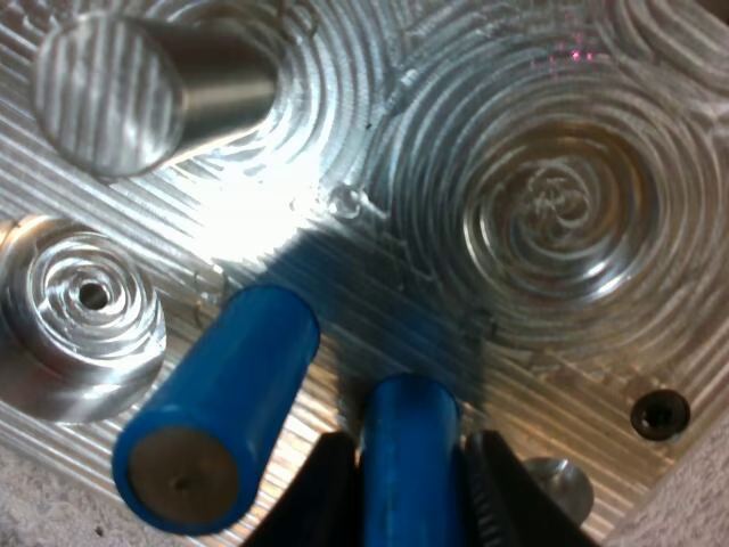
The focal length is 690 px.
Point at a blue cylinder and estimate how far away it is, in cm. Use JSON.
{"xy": [194, 452], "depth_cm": 8.3}
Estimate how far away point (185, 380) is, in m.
0.090
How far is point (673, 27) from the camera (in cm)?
10.3
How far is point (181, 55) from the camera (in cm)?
7.5
